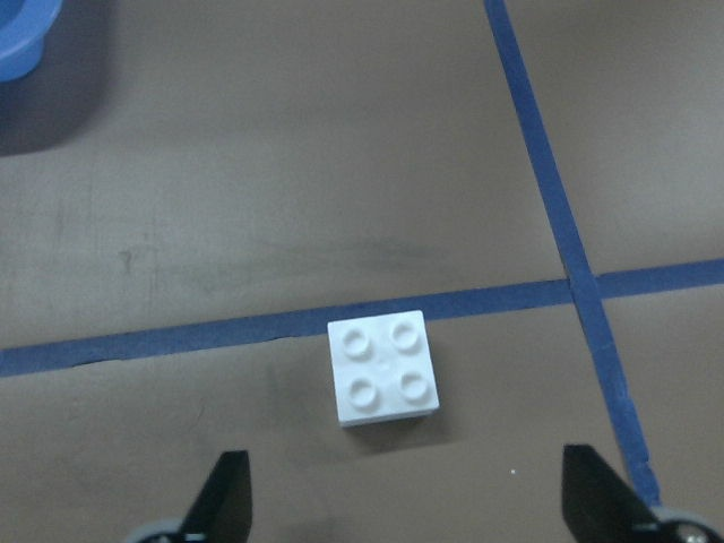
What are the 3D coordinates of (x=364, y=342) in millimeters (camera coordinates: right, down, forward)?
(0, 23, 170)

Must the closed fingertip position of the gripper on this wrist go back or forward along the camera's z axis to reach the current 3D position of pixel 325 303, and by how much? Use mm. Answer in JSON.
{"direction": "forward", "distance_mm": 36}

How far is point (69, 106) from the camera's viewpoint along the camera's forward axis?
0.225 m

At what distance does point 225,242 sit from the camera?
0.204 m

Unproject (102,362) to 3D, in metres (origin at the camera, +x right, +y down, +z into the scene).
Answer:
(-0.093, 0.032, 0.186)

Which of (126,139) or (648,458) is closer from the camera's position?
(648,458)

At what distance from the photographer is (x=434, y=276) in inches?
7.92

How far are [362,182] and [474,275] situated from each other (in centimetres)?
5.9

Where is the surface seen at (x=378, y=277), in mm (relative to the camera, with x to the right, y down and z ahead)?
(5, 2, 200)

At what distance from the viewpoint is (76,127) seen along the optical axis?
0.221 m

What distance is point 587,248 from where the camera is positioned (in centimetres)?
20.7

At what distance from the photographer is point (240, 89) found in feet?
0.758

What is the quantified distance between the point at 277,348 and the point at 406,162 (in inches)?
3.67

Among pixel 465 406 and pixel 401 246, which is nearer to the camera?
pixel 465 406

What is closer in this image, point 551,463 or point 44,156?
point 551,463

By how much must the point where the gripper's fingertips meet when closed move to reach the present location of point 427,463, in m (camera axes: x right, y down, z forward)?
(0.009, 0.007, 0.016)

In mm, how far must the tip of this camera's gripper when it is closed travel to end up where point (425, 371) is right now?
28

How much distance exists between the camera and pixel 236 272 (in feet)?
0.655

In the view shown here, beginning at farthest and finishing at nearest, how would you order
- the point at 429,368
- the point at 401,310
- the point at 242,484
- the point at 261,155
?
the point at 261,155
the point at 401,310
the point at 429,368
the point at 242,484

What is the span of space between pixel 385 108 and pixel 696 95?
0.141m

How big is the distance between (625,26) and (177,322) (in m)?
0.243

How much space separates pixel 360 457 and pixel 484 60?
180 millimetres

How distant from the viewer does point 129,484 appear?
0.172m

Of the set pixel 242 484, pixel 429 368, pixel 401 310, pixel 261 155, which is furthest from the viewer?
pixel 261 155

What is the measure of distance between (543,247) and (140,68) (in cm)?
19.0

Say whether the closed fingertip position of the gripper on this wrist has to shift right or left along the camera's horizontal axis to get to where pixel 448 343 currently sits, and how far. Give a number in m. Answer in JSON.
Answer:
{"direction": "right", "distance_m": 0.019}

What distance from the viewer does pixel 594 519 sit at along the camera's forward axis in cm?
12.6
